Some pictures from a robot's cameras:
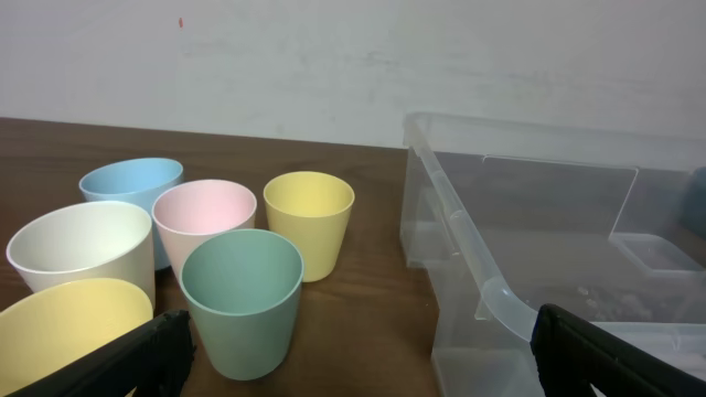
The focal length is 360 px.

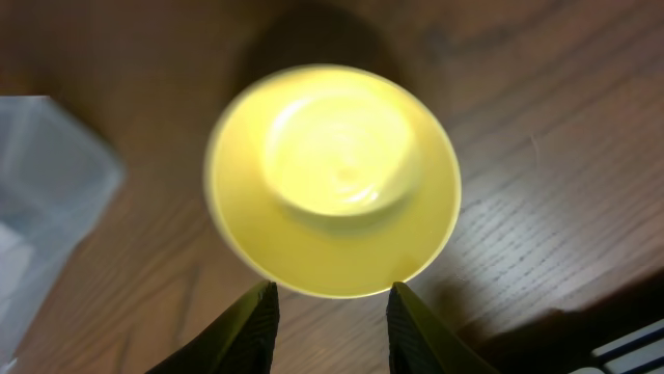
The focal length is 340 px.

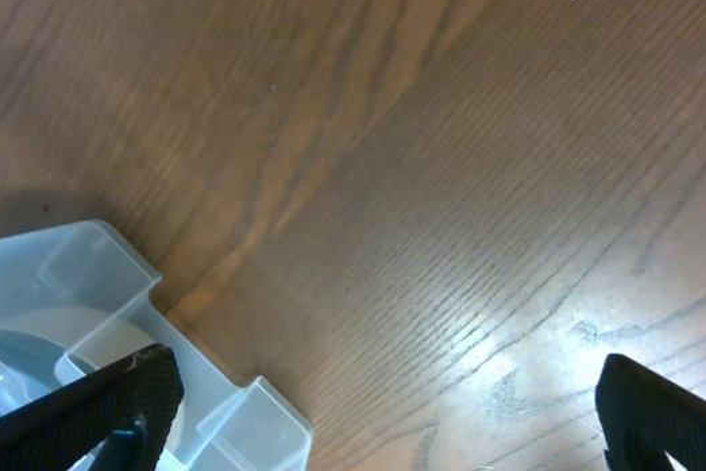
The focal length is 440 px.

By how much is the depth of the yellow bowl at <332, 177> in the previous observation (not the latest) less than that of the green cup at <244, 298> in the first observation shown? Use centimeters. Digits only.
7.6
